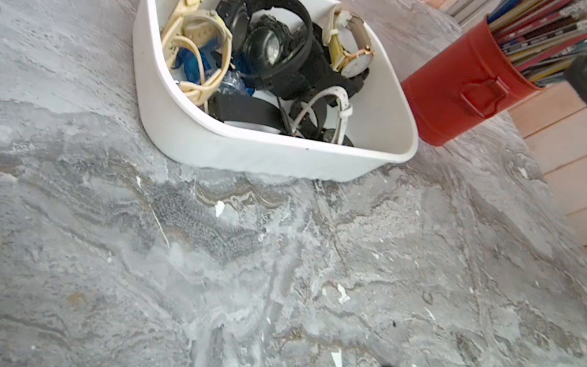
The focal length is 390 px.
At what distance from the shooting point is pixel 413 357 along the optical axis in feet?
1.119

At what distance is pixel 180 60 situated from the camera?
0.284 meters

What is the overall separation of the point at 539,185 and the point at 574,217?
10.9 centimetres

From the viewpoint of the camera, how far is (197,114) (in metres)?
0.211

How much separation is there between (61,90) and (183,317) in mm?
158

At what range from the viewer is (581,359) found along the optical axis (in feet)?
1.675

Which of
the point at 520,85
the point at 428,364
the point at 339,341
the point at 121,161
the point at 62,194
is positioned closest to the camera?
the point at 62,194

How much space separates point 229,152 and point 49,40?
0.147 metres

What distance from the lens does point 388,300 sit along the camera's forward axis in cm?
34.9

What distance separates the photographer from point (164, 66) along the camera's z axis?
0.684 feet

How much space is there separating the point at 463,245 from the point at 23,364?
0.422 metres

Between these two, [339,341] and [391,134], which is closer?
[339,341]

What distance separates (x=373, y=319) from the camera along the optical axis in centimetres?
32.9

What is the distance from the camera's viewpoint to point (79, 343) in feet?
0.608

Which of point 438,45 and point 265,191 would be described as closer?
point 265,191

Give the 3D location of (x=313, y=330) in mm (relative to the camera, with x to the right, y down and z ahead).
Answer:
(11, 97, 287)

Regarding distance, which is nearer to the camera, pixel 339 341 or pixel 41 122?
pixel 41 122

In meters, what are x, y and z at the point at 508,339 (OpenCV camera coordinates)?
(0.202, 0.141, 0.438)

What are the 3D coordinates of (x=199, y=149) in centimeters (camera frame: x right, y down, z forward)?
(-6.1, -2.0, 24.1)

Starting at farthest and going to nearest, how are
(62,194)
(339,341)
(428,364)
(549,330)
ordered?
(549,330) > (428,364) > (339,341) > (62,194)

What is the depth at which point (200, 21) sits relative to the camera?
260 millimetres

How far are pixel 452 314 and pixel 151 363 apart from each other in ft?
0.949

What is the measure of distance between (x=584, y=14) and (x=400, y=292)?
27.6 centimetres
